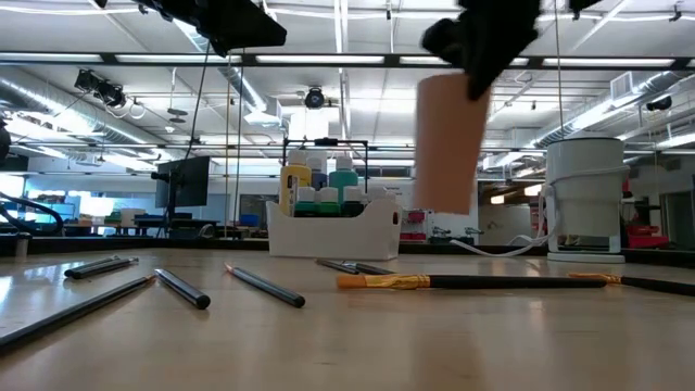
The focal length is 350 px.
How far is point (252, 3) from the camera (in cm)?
41.3
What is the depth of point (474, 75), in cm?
32.6
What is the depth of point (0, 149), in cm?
40.5
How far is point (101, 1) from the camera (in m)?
0.403
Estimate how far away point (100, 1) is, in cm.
40.3
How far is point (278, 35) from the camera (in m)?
0.433
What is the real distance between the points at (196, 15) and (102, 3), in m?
0.110
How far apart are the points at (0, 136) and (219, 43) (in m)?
0.283
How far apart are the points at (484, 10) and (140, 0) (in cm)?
37.7
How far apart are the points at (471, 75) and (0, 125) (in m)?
0.523
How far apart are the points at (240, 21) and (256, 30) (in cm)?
2.0
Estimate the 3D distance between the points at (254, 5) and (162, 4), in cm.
10.2
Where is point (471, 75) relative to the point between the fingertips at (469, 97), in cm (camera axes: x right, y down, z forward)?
0.0, -1.8, -0.7
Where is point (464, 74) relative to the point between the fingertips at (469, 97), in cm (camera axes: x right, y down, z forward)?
-0.3, -2.3, 0.5
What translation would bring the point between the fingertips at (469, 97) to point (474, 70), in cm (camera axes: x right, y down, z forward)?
0.1, -2.3, -0.9
